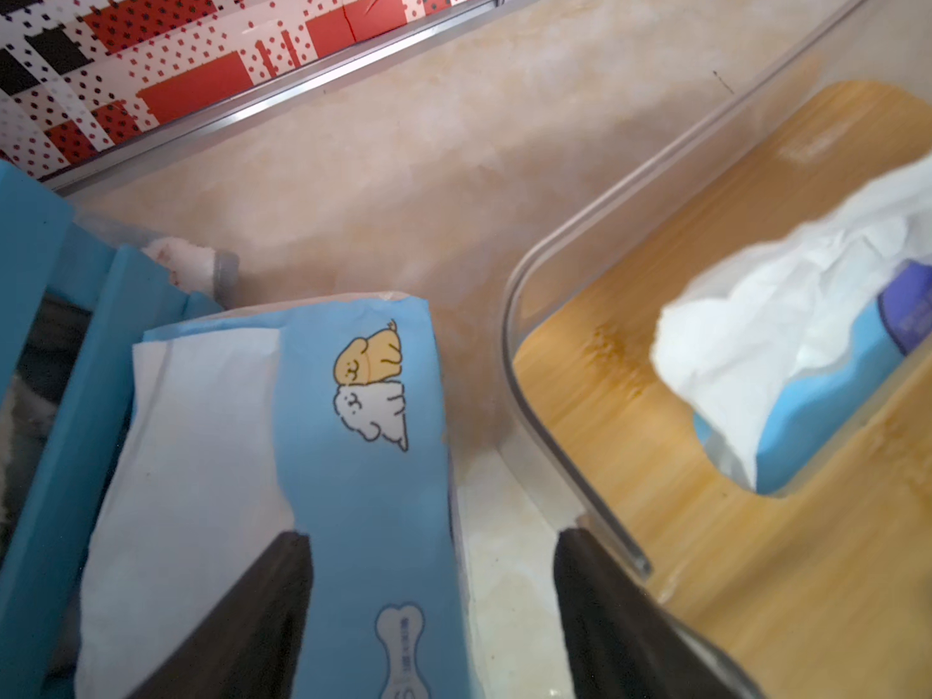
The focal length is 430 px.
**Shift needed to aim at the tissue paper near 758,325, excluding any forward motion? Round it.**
8 cm right, then 4 cm up

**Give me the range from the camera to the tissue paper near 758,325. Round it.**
Approximately 10 cm

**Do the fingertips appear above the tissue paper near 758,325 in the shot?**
No

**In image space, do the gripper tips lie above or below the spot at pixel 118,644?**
Above

